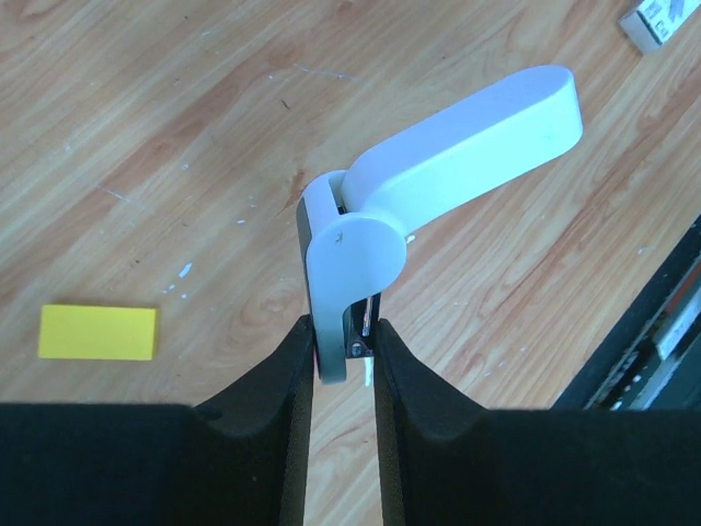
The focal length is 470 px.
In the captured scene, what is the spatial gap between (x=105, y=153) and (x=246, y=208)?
7.5 centimetres

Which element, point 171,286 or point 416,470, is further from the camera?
point 171,286

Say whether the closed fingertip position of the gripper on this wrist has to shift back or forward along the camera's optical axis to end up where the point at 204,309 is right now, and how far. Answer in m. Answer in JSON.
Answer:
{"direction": "forward", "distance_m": 0.095}

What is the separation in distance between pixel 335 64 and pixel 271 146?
0.06m

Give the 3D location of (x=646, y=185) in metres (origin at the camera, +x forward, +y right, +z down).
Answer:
(0.322, 0.202, -0.053)

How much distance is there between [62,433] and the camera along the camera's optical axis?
0.03 metres

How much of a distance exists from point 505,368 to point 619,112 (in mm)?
191

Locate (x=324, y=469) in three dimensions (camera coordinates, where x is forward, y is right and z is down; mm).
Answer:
(254, -14, 112)

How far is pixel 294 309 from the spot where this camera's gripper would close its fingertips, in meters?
0.11

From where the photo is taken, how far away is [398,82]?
281 mm

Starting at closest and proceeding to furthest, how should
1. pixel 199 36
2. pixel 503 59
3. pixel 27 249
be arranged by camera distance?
pixel 27 249, pixel 199 36, pixel 503 59

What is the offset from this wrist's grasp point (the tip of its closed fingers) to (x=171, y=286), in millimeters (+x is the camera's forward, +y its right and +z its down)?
(92, -90, -8)

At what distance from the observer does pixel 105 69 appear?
24.0cm

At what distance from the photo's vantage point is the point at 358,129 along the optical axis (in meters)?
0.27

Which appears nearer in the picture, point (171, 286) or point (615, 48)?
point (171, 286)

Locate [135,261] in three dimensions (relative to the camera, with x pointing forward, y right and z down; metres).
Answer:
(0.238, -0.109, -0.001)

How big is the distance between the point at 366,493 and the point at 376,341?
173mm

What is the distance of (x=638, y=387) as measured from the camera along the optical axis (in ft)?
1.02

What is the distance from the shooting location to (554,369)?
294 millimetres

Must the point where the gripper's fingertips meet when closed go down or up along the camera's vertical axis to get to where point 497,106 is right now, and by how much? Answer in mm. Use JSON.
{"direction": "up", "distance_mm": 57}

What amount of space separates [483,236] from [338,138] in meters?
0.10

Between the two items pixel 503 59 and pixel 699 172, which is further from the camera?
pixel 699 172

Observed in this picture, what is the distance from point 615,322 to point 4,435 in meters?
0.34

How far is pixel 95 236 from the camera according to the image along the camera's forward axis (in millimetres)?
234

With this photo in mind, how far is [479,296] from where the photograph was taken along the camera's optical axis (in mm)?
284

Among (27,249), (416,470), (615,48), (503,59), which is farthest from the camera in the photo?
(615,48)

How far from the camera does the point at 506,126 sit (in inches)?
4.25
